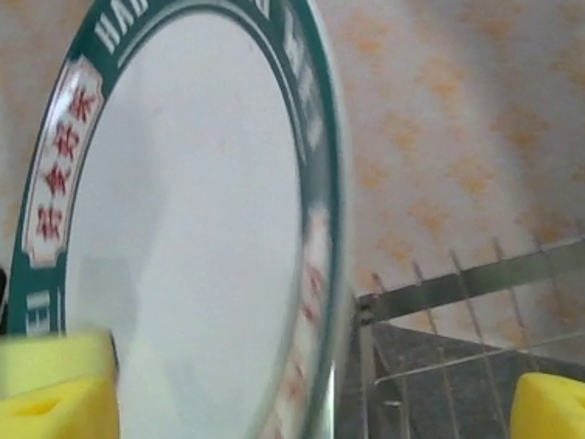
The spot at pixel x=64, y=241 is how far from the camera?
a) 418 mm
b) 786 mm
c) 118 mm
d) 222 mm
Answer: d) 222 mm
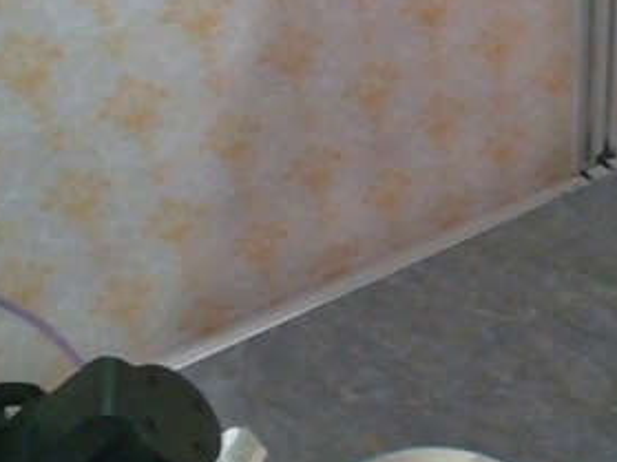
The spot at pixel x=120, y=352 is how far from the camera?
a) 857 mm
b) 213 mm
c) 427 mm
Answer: a) 857 mm
